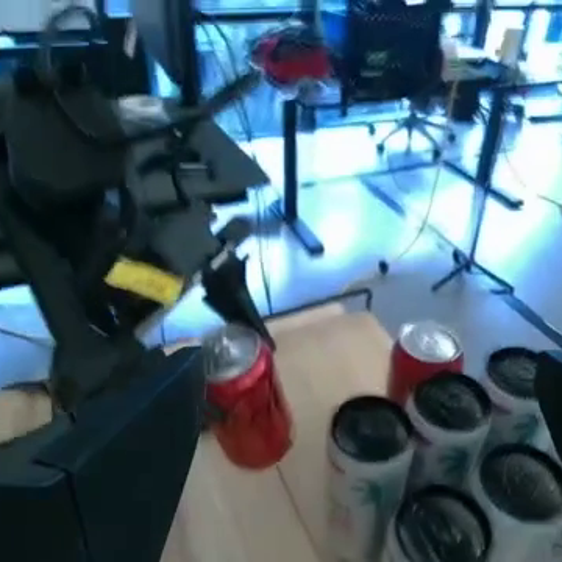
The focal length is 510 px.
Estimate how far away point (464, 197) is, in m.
3.251
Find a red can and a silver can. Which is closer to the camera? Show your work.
Red can: pixel (428, 356), depth ~ 43.0 cm
Silver can: pixel (439, 529), depth ~ 27.4 cm
Comparison: 27.4 < 43.0
Answer: silver can
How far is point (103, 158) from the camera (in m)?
0.284
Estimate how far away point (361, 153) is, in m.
3.649
